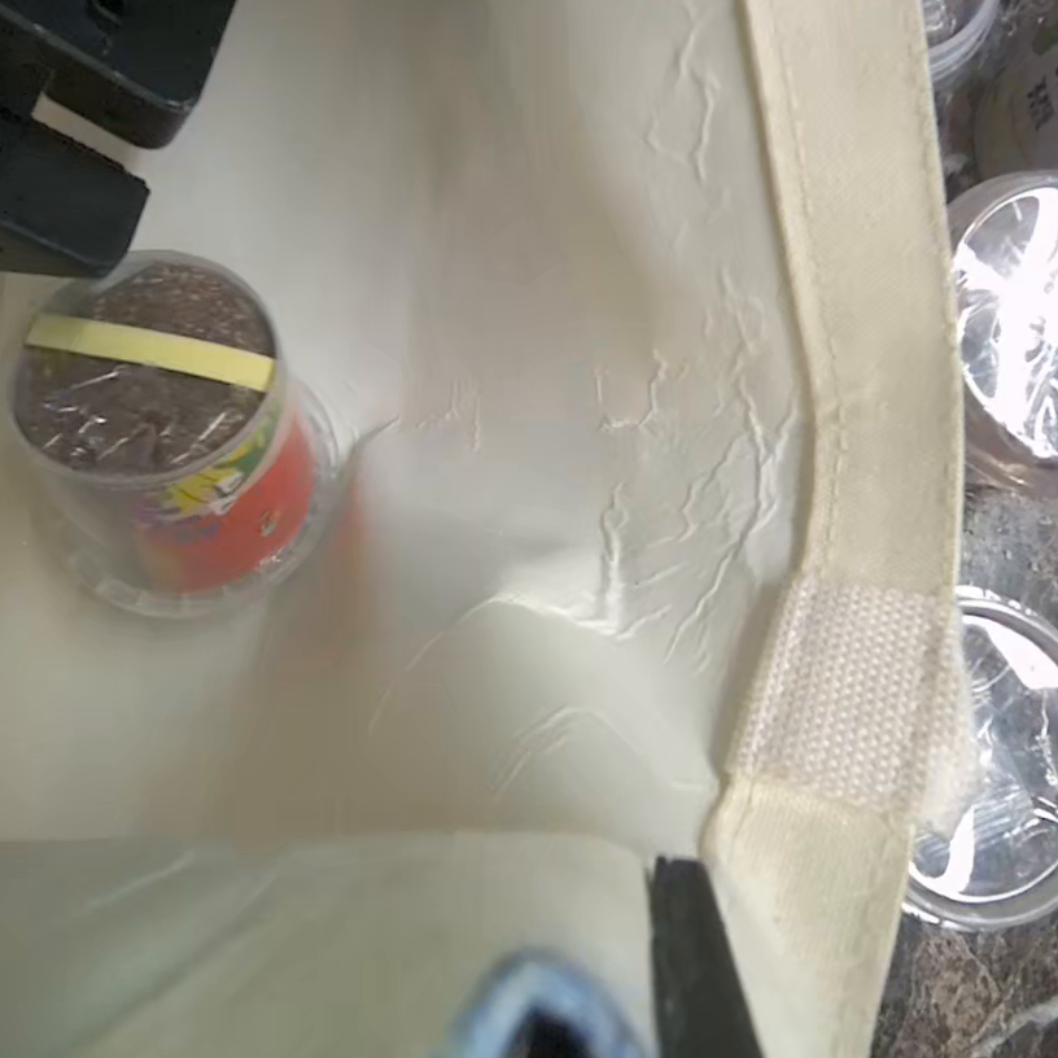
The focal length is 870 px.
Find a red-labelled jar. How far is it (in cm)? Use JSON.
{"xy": [170, 424], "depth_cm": 18.7}
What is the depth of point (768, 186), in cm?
15.7
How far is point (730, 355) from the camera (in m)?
0.169
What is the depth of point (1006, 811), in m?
0.196
